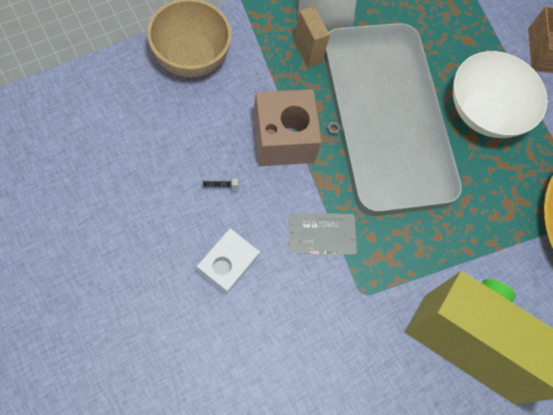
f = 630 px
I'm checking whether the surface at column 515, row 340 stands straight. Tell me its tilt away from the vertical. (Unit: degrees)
Around 90 deg

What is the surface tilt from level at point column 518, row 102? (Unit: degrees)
Around 51 deg

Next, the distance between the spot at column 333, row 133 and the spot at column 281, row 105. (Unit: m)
Around 0.09 m

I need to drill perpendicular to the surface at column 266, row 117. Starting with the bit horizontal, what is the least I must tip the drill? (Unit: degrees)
Around 90 deg

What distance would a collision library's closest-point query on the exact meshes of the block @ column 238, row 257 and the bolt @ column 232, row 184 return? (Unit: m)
Around 0.06 m

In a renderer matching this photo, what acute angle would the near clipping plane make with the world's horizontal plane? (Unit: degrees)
Around 21 deg

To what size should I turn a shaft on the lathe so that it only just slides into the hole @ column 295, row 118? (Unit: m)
Around 0.04 m

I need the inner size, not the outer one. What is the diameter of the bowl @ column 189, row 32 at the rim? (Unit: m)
Around 0.10 m

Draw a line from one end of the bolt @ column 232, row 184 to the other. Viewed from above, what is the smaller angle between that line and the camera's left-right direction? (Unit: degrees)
Around 2 deg

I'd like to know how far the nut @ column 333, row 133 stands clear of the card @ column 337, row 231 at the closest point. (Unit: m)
Around 0.11 m

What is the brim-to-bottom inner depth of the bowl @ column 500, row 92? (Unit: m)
Around 0.05 m

